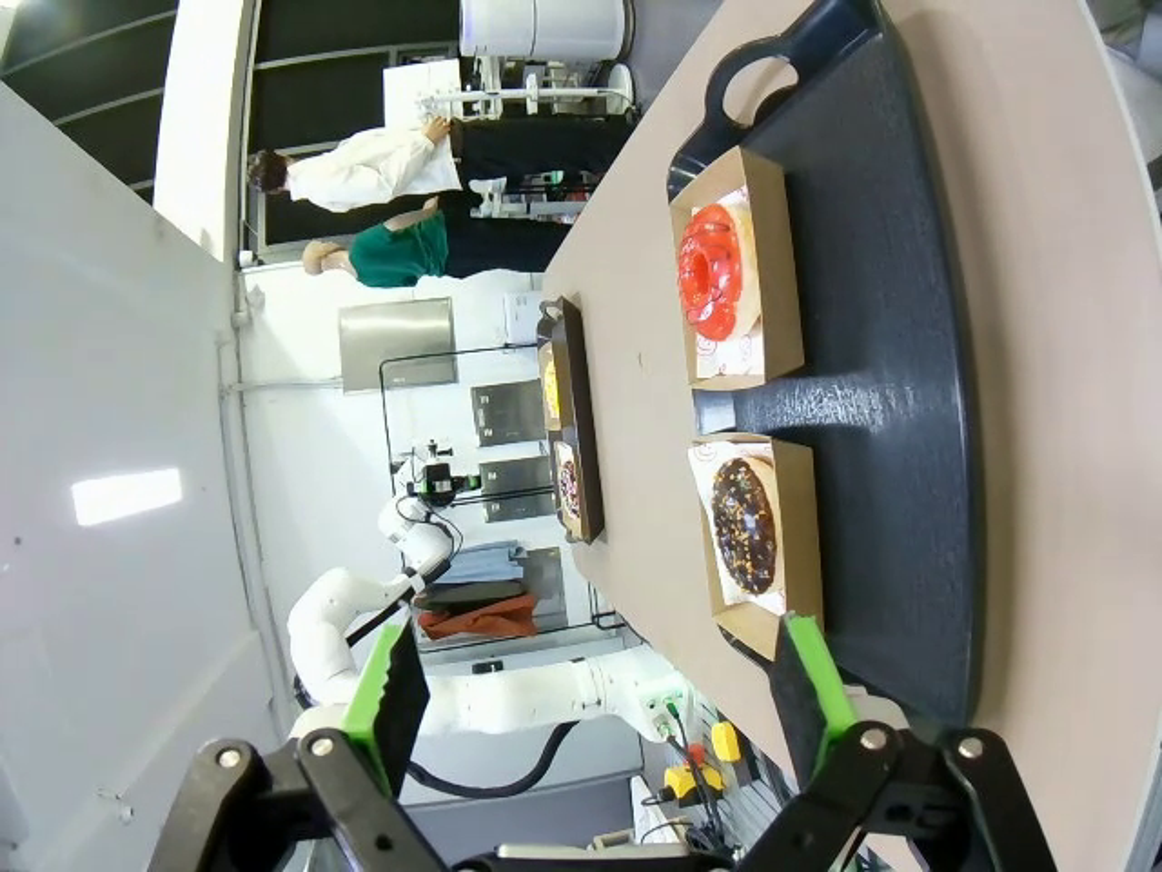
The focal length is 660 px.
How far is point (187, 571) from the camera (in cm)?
313.2
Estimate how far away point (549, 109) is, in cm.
319.3
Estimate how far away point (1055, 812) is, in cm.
20.4
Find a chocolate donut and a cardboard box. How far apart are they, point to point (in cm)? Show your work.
Chocolate donut: pixel (739, 504), depth ≈ 43.0 cm
Cardboard box: pixel (739, 168), depth ≈ 36.8 cm
Gap across the image ≈ 20.7 cm
Depth gap = 43.0 - 36.8 = 6.2 cm
Straight-line distance = √(gap across the image² + depth gap²) = √(20.7² + 6.2²) = 21.6 cm
